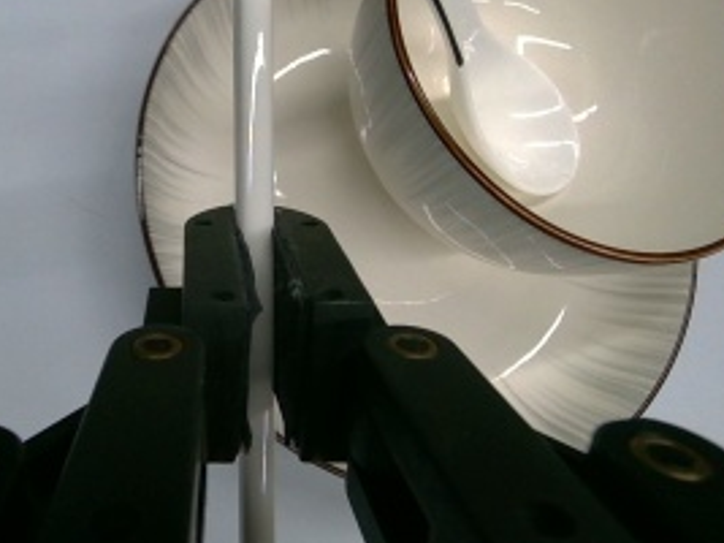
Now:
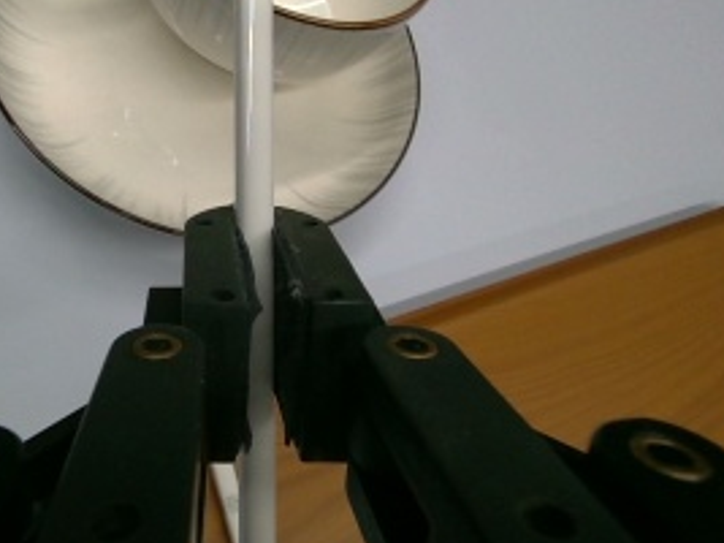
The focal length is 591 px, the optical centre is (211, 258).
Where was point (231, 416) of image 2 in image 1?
on the gripper
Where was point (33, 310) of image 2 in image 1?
hidden
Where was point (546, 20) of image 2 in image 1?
out of view
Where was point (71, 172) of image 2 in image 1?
hidden
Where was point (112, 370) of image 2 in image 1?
on the gripper
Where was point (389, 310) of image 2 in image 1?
hidden
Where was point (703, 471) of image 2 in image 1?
on the gripper
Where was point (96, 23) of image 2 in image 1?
[277, 146]
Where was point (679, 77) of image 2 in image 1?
out of view
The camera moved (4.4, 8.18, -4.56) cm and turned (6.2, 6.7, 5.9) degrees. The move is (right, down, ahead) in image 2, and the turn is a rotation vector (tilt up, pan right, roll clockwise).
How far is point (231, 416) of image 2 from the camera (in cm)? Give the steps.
In image 1: it moves with the camera, so can't triangulate
Depth by eye ≈ 8.1 cm
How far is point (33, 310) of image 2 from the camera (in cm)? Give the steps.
In image 1: hidden, so can't triangulate
Depth by eye ≈ 20.7 cm
